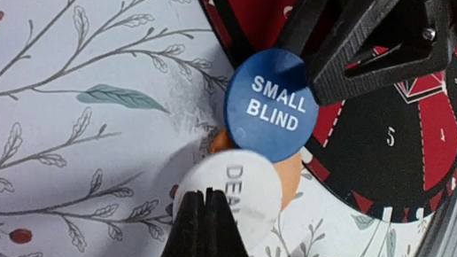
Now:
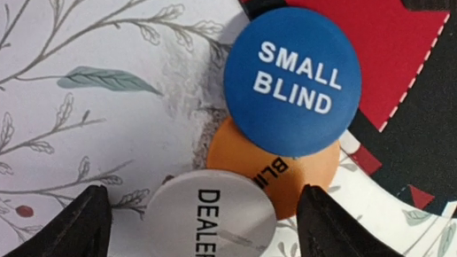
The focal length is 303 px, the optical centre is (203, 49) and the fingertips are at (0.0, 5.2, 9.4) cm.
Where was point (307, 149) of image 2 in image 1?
[281, 156]
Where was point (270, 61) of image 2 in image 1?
[259, 91]
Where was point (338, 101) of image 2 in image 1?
[302, 121]
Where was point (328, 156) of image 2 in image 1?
[294, 164]
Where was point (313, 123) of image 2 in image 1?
[285, 138]
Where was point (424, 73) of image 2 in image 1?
[347, 105]
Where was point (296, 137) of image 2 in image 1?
[274, 148]
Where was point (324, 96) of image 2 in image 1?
[293, 117]
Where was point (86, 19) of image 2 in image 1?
[107, 46]
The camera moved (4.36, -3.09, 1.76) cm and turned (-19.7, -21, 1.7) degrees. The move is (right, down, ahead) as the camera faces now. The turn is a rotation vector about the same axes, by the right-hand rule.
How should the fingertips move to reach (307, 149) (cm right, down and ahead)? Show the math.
In image 1: (281, 156)
Lens distortion: significant, but it mostly cancels in the depth
With the camera's turn undone = (281, 156) rotated by (19.7, 21, -1.7) degrees = (411, 51)
Parallax in x = 411 − 307 = 104 px
Pixels from centre = 411 − 203 = 208 px
Depth = (focal length × move right − pixels from centre × move ahead) / parallax = (303 × 4.36 − 208 × 1.76) / 104 = (1321.08 − 366.08) / 104 = 955 / 104 = 9.2 cm
Right of the camera ≈ 3.4 cm
Down from the camera ≈ 3.3 cm
From the fingertips = (right, down, depth) − fingertips = (3.4, 3.3, 9.2) − (0.0, 5.2, 9.4) = (3.4, -1.9, -0.2) cm
If I closed now, would that point be between the fingertips? maybe
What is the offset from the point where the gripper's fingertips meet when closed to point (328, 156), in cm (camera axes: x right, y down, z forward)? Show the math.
In image 1: (294, 164)
Lens distortion: significant, but it mostly cancels in the depth
With the camera's turn undone = (294, 164) rotated by (19.7, 21, -1.7) degrees = (427, 60)
Parallax in x = 427 − 328 = 99 px
Pixels from centre = 427 − 203 = 224 px
Depth = (focal length × move right − pixels from centre × move ahead) / parallax = (303 × 4.36 − 224 × 1.76) / 99 = (1321.08 − 394.24) / 99 = 926.84 / 99 = 9.4 cm
Right of the camera ≈ 4.3 cm
Down from the camera ≈ 3.6 cm
From the fingertips = (right, down, depth) − fingertips = (4.3, 3.6, 9.4) − (0.0, 5.2, 9.4) = (4.3, -1.6, 0.0) cm
If I closed now, would that point be between the fingertips? maybe
